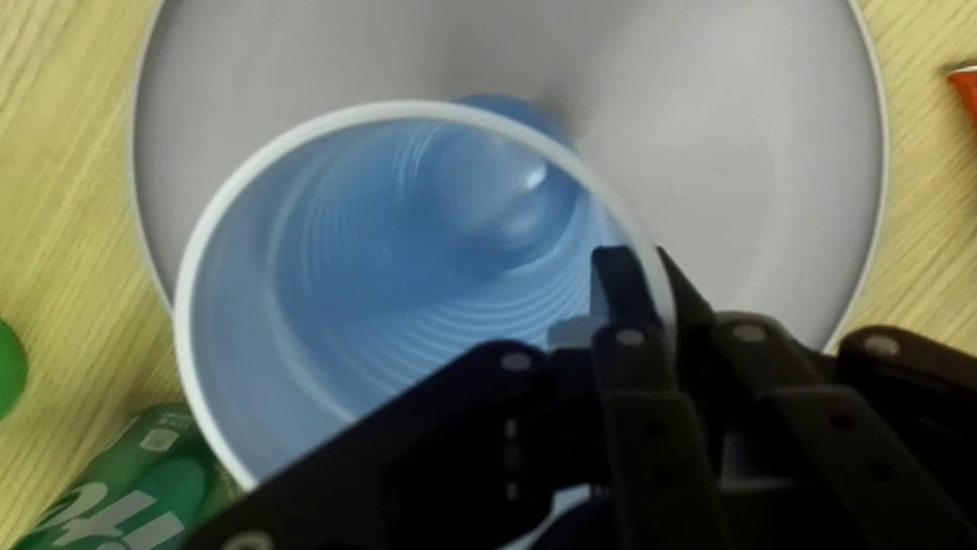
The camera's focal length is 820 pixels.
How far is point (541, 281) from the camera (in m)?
0.237
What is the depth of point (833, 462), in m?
0.093
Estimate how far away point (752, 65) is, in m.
0.283
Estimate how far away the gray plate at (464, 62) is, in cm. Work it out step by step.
Physical size ≈ 25.4 cm
Edge pixels: (152, 38), (880, 94)
Apparent size = √((880 - 152)² + (94 - 38)²) = 730 px
Depth = focal length · physical size / apparent size = 820 · 25.4 / 730 = 28.5 cm
